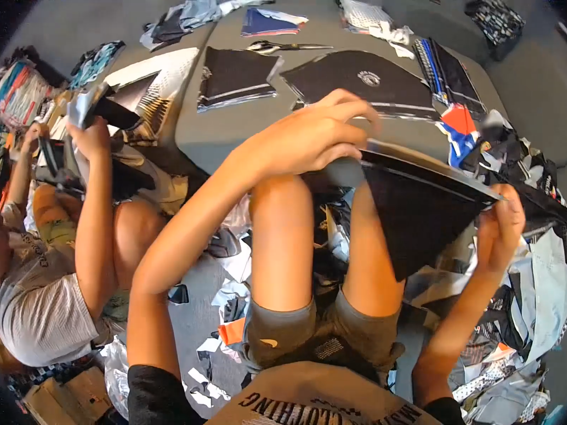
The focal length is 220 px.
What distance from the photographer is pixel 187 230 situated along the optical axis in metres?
0.226

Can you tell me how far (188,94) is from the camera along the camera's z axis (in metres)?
0.506

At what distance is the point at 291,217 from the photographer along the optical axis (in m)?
0.321

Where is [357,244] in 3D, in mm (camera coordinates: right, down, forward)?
(125, 54, 351)

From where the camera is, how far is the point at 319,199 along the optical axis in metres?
0.728

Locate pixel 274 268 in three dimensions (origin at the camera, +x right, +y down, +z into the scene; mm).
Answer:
(-14, 86, 331)

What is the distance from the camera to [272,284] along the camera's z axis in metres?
0.334

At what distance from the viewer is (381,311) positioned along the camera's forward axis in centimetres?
32.2

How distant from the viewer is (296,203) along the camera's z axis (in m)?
0.325

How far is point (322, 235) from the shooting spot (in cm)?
74.9

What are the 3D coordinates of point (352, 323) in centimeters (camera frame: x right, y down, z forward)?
(12.8, 20.7, 35.5)

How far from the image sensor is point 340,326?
0.381 meters

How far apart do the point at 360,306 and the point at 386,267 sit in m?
0.088
